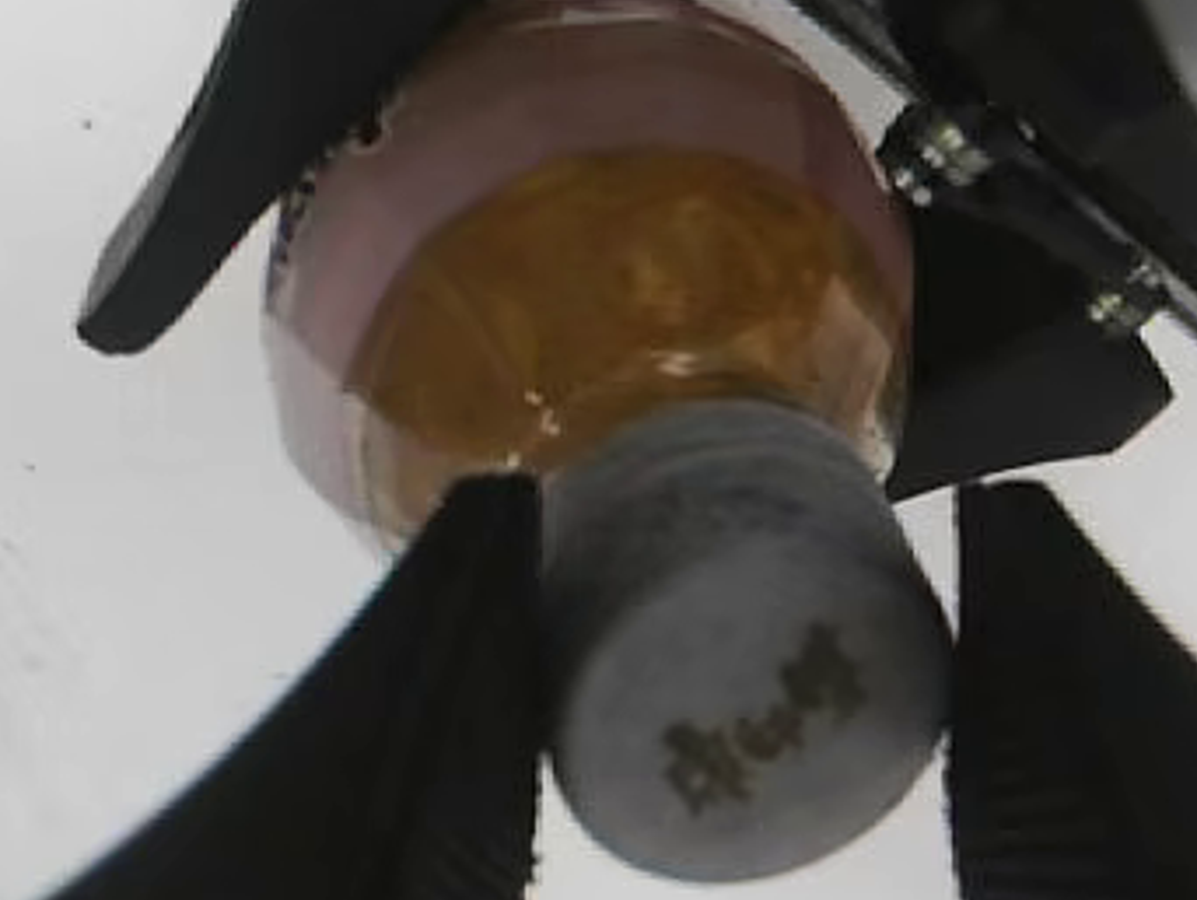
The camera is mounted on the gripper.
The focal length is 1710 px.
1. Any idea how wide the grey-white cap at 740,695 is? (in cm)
2.5 cm.
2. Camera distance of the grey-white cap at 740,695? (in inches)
4.2 in.
